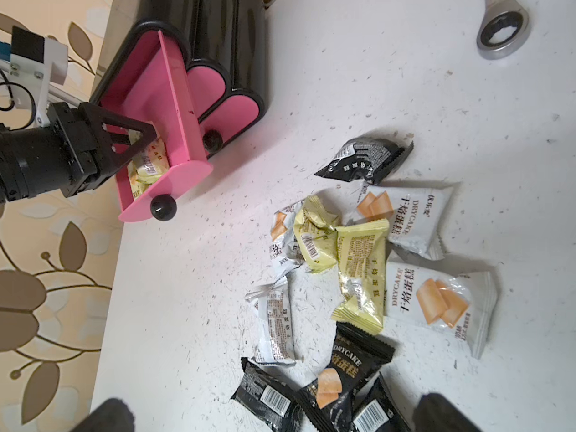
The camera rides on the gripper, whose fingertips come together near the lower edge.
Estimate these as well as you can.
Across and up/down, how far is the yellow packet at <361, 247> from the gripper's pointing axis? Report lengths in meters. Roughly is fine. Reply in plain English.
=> To line the gripper up with the yellow packet at <361, 247> in its own frame, it should move 0.08 meters right and 0.03 meters down.
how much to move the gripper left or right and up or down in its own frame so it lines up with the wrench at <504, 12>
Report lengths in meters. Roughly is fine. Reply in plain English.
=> Aligning the claw with the wrench at <504, 12> in the gripper's own frame takes 0.18 meters right and 0.13 meters up.
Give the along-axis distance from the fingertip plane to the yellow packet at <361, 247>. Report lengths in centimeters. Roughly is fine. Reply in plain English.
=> Ignoring sideways offset, the yellow packet at <361, 247> is ahead of the fingertips along the gripper's pointing direction by 17 centimeters.
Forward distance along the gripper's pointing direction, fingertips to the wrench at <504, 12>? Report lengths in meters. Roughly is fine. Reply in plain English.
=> The remaining forward travel before the fingers are even with the wrench at <504, 12> is 0.22 meters.
